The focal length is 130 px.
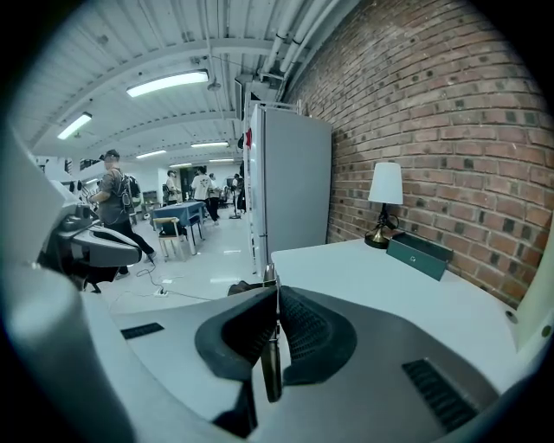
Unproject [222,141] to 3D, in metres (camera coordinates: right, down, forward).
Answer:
(-2.024, -2.845, 4.001)

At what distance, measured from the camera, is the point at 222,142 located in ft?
12.280

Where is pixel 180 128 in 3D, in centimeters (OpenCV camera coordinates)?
(-290.8, -275.0, 282.2)

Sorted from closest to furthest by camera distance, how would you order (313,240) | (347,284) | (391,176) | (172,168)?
(347,284) → (391,176) → (313,240) → (172,168)

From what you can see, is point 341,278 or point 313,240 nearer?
point 341,278

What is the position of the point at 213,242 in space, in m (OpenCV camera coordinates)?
(-1.283, 0.414, 2.378)

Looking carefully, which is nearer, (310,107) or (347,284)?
(347,284)

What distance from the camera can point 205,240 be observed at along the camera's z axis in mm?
2420

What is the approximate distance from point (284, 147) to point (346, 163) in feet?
1.482

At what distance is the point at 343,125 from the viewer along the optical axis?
773 mm

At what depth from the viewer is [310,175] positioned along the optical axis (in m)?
0.863

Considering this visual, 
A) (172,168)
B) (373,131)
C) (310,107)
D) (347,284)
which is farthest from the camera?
(172,168)

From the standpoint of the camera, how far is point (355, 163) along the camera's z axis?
74.5 centimetres

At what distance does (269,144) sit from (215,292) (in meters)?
1.413

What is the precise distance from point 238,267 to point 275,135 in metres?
1.554

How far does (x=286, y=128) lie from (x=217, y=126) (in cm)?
381.4

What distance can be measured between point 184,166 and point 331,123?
200.88 inches

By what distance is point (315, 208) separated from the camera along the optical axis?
0.945m

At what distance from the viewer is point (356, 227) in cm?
80.0

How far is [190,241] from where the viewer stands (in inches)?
70.81

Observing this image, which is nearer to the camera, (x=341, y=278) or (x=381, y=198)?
(x=341, y=278)

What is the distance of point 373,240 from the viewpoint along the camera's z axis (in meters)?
0.553

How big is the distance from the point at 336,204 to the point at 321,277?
0.749 metres
